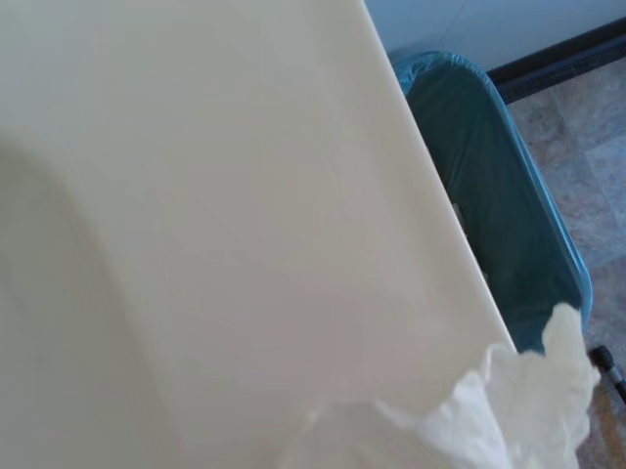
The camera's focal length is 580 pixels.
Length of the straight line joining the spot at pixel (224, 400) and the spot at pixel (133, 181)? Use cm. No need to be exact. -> Close to 8 cm.
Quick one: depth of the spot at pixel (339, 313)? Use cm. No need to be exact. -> Estimated at 19 cm.
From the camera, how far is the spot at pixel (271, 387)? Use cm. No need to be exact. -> Its depth is about 19 cm.
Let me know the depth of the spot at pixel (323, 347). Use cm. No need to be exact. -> Looks like 19 cm.
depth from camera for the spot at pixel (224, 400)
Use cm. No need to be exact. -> It's 19 cm away.
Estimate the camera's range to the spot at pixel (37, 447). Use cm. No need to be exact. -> Somewhere near 18 cm.
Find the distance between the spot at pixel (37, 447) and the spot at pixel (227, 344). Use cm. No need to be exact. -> roughly 6 cm
